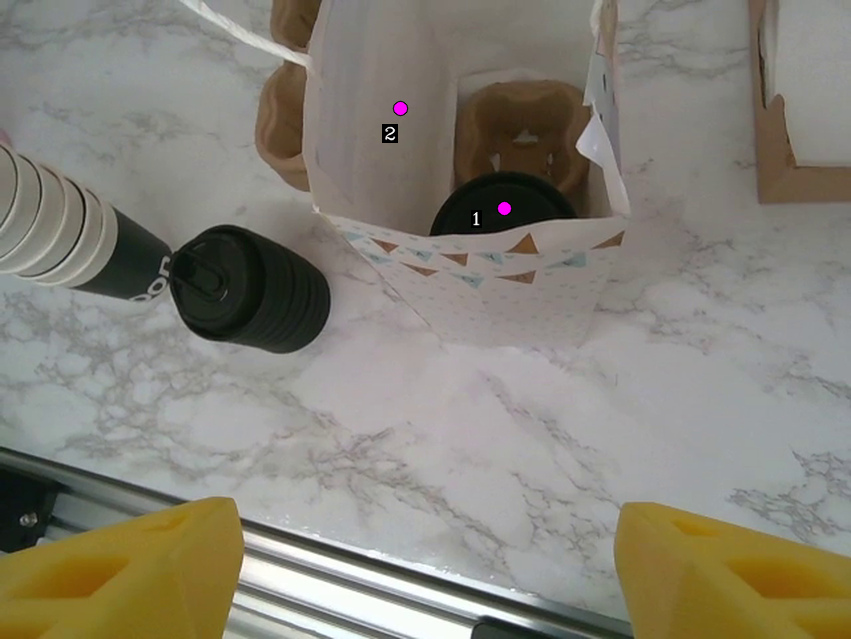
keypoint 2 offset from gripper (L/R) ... 2cm left
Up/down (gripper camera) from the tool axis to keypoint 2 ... Up
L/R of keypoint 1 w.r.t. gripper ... Right
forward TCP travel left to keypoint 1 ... 22cm
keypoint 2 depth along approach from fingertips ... 27cm
